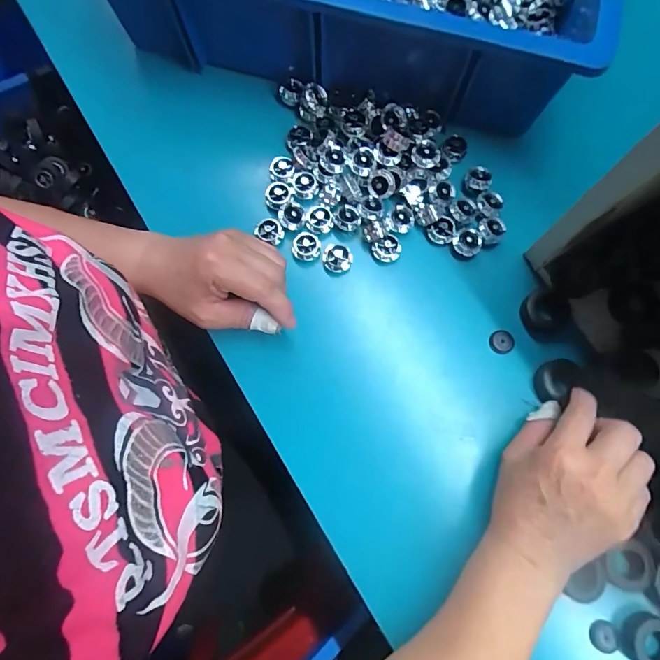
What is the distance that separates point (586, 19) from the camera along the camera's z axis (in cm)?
40.6

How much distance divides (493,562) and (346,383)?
0.177 metres

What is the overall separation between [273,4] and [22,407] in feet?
1.177

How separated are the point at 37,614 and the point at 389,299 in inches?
12.26

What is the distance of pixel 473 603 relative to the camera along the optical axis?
28.7cm

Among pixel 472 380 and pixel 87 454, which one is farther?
pixel 472 380

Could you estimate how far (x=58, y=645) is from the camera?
6.82 inches

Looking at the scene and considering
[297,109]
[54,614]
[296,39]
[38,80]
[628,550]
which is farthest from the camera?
[38,80]

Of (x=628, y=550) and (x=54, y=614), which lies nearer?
(x=54, y=614)

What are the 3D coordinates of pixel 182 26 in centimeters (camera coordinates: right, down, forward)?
(-14.0, -28.6, 41.2)

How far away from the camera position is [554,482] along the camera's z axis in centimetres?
29.1

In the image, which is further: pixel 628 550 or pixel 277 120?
pixel 277 120

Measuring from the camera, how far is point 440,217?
390 mm

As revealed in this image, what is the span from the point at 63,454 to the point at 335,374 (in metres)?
0.233

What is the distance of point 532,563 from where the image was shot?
29.0 cm

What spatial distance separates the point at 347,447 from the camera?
38.4cm

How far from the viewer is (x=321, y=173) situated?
0.403 metres

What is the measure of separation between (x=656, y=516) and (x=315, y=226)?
1.171ft

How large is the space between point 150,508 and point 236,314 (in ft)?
0.502

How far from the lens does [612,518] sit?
282mm

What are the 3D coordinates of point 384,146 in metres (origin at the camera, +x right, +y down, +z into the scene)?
(0.050, -0.166, 0.395)

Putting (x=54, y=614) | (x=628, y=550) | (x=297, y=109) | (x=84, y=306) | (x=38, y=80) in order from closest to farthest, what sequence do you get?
(x=54, y=614) → (x=84, y=306) → (x=628, y=550) → (x=297, y=109) → (x=38, y=80)

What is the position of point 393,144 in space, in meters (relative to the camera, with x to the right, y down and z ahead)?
(0.057, -0.166, 0.391)
